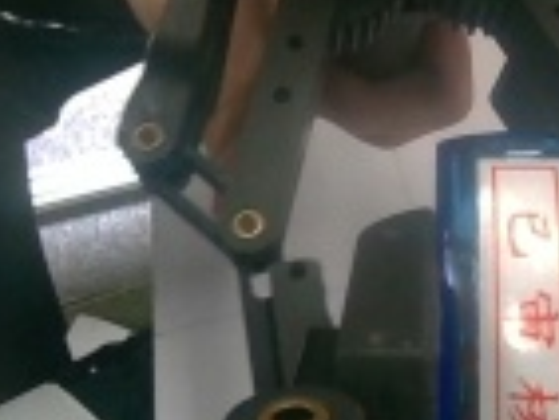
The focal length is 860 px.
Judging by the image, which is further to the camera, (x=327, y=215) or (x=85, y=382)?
(x=85, y=382)

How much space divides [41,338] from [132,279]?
82.1cm

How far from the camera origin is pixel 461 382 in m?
0.09

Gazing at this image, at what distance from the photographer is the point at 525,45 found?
0.536 feet

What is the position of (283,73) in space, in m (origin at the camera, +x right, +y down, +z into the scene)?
(0.001, -0.024, 0.156)

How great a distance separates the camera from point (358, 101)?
0.22 metres

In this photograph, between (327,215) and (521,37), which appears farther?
(327,215)

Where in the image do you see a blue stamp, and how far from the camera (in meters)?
(537, 354), 0.086 meters

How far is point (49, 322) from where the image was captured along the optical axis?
0.55 meters

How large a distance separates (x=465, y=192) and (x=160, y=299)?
0.27 m

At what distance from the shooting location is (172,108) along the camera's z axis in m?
0.15

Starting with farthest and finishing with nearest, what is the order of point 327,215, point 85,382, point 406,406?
point 85,382, point 327,215, point 406,406

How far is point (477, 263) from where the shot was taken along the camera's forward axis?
0.09 metres

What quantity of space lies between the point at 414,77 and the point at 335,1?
0.06 metres

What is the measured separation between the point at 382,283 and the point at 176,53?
0.266 ft

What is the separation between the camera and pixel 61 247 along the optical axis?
1.45m

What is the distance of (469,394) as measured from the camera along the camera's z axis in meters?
0.09

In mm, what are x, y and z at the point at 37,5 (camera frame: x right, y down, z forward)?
(-68, -59, 269)
